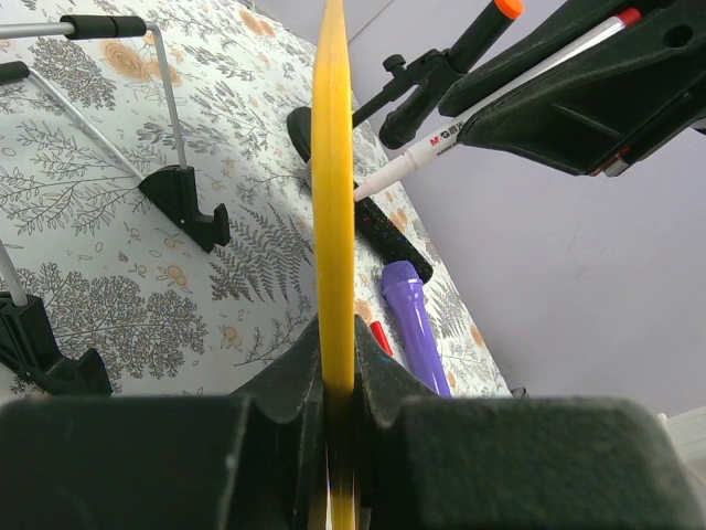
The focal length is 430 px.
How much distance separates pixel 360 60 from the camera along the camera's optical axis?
0.849 m

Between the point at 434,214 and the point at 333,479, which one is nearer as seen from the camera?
the point at 333,479

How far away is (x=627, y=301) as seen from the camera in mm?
679

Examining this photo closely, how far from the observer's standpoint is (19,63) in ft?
0.911

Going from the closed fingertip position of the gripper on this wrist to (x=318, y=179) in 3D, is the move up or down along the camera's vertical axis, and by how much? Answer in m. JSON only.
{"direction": "up", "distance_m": 0.032}

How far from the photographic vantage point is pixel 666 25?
0.155 m

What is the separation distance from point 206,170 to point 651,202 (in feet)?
2.107

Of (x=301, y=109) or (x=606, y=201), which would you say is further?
(x=606, y=201)

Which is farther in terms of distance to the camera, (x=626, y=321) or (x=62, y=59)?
(x=626, y=321)

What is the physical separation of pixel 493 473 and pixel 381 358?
0.072 meters

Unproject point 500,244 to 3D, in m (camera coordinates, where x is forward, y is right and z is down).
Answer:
(0.764, 0.276, -0.043)

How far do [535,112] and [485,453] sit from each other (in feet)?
0.551

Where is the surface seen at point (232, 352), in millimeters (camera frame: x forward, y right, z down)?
(315, -82, 61)

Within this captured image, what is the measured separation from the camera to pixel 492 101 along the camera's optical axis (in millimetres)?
170

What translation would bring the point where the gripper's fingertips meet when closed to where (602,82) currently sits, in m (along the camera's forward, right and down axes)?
(0.018, 0.103, -0.091)

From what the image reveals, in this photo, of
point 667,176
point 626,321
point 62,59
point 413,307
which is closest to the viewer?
point 62,59

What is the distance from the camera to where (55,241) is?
0.251 meters

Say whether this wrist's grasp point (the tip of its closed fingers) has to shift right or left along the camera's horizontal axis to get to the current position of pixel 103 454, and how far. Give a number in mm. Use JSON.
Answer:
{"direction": "left", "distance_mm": 16}

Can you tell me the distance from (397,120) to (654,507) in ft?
1.982

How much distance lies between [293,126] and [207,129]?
0.148m

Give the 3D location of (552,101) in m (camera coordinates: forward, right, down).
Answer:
(0.165, 0.080, -0.065)

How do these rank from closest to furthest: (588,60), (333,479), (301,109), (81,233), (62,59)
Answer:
(333,479)
(588,60)
(81,233)
(62,59)
(301,109)

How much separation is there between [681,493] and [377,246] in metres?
0.528

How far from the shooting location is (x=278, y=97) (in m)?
0.560

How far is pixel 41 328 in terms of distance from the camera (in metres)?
0.195

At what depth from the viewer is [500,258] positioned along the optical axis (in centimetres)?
76.7

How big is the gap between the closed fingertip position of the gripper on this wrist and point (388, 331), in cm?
36.6
